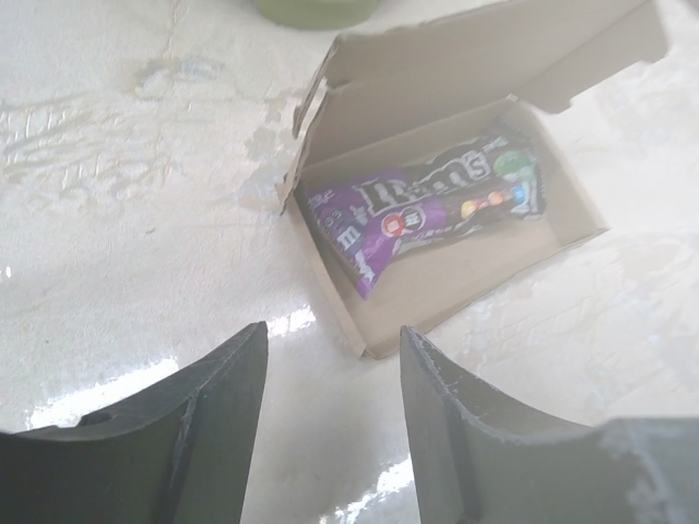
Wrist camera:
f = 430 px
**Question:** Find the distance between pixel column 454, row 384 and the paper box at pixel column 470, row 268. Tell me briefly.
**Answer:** Around 12.8 centimetres, point to point.

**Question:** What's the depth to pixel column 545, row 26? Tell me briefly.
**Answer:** Its depth is about 12.9 centimetres.

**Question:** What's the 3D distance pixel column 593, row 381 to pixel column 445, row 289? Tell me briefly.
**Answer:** 8.6 centimetres or so.

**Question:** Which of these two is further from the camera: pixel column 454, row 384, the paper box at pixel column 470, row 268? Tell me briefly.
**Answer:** The paper box at pixel column 470, row 268.

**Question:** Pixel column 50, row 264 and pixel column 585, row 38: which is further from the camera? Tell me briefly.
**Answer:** Pixel column 50, row 264, by depth.

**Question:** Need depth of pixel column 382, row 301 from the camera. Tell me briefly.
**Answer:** Its depth is about 20.0 centimetres.

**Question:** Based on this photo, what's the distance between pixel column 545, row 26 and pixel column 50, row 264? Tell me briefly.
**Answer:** Straight line: 20.8 centimetres.

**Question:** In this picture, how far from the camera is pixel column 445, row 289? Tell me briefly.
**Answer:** 20.8 centimetres or so.

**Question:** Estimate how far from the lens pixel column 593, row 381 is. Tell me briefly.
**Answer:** Its depth is about 20.8 centimetres.

